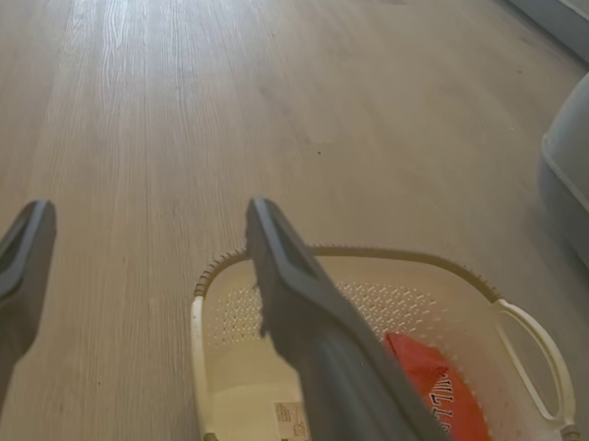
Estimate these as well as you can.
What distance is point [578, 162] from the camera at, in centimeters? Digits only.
72.1
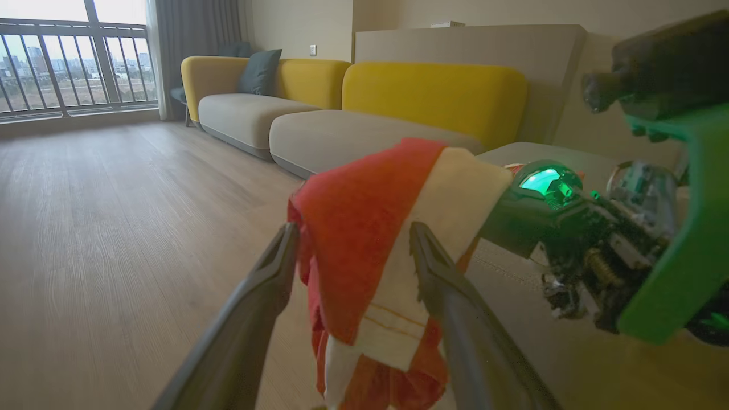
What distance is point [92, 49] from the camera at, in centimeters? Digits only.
262.8
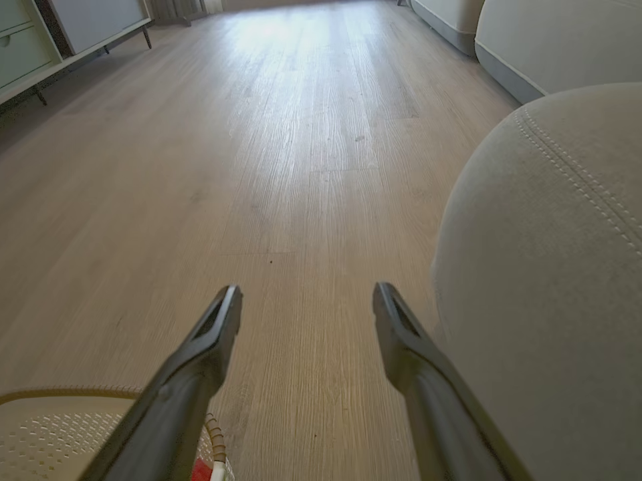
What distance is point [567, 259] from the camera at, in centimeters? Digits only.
20.4
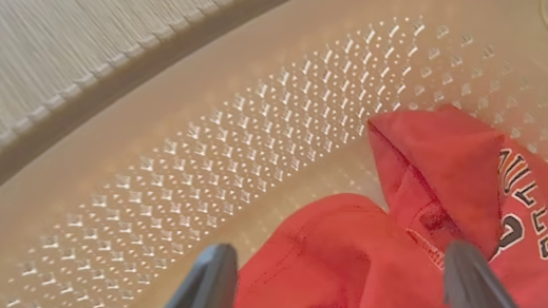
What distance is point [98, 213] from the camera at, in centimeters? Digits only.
23.3
